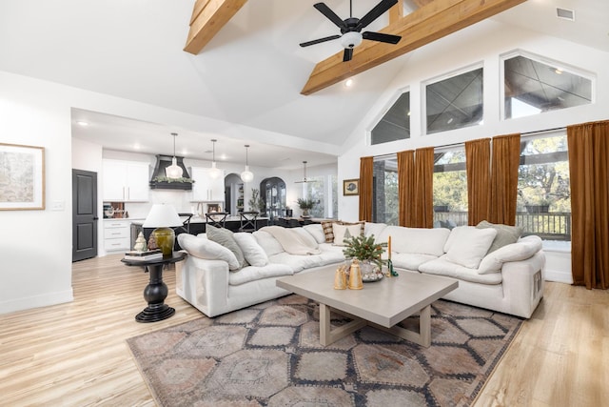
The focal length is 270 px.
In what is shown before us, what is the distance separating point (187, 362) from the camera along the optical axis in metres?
2.03

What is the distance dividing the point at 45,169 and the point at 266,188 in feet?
22.2

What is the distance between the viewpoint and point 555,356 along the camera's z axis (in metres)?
2.09

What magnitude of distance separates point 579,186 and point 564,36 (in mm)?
2141

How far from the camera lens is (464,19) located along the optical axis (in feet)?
11.1

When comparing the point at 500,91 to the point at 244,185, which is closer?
the point at 500,91

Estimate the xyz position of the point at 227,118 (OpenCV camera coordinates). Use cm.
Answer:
(-136, -151, 486)

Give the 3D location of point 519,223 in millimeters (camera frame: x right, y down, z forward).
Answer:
(3587, 334, 4562)

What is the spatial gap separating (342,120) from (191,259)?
456 cm

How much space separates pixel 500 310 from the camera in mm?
2840

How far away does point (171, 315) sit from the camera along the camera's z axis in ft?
9.45

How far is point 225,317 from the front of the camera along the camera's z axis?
9.21ft

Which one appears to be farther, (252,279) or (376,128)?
(376,128)

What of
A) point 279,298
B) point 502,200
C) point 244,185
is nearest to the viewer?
point 279,298

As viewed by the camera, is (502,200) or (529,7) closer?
(529,7)

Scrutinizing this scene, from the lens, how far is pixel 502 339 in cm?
234

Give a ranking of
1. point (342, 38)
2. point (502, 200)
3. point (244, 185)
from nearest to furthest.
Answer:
point (342, 38), point (502, 200), point (244, 185)

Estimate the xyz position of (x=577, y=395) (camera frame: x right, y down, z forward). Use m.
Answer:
(1.68, 1.18, 1.68)

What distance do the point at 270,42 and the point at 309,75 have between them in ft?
3.70

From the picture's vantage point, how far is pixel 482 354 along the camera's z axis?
2.12 metres

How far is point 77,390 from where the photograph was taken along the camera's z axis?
5.75 feet

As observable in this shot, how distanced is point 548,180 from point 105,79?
6.53 metres

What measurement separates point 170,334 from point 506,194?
5.06m
